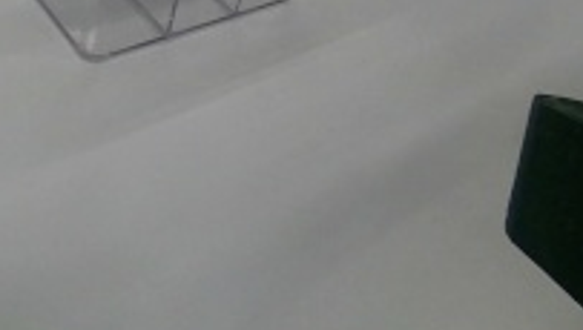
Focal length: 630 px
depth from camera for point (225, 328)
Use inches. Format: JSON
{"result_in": 8.2}
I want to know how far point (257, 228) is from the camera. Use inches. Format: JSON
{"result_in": 9.3}
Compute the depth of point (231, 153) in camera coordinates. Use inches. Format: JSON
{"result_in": 10.0}
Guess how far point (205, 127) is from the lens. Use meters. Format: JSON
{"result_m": 0.259}
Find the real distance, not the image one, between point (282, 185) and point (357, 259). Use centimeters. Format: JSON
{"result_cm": 4.0}
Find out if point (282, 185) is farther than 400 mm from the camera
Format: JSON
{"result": false}
